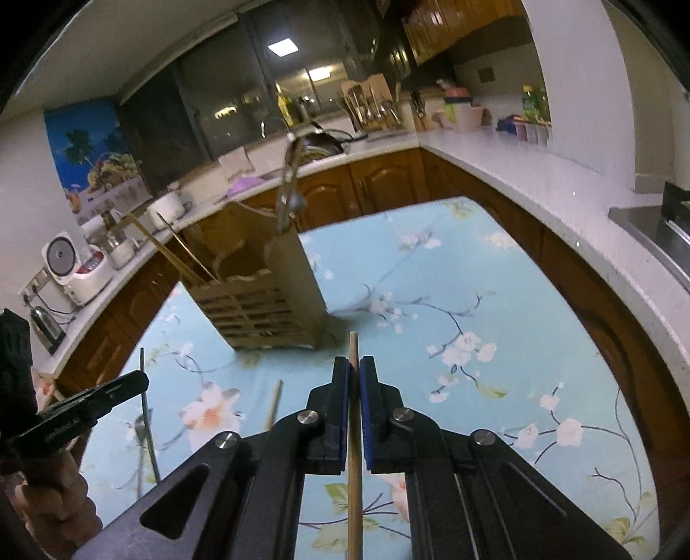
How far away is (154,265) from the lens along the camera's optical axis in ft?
3.646

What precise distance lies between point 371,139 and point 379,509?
1.586 meters

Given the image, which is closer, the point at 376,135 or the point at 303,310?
the point at 303,310

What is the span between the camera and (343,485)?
0.177 meters

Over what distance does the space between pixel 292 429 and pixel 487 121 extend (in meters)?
1.752

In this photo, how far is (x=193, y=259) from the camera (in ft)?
0.968

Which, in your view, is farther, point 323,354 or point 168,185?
point 168,185

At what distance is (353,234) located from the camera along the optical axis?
20.39 inches

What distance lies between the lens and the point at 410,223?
48.4 centimetres

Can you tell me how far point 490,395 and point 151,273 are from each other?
1460mm

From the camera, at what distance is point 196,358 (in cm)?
36.1

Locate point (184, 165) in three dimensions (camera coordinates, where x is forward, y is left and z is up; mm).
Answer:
(1685, 1367, 1077)

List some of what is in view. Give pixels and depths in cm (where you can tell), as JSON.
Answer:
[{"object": "rice cooker", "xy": [73, 267]}, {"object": "white counter", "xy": [518, 172], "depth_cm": 44.7}, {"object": "wooden chopstick", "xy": [354, 349]}, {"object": "holder", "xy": [268, 302], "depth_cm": 27.5}]

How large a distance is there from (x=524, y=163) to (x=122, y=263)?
1.834 meters

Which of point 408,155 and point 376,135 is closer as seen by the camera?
point 408,155

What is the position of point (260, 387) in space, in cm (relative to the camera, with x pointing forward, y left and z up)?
(28.6, 10.4, -10.7)

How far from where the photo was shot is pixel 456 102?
43.98 inches

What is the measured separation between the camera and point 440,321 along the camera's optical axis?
0.285m
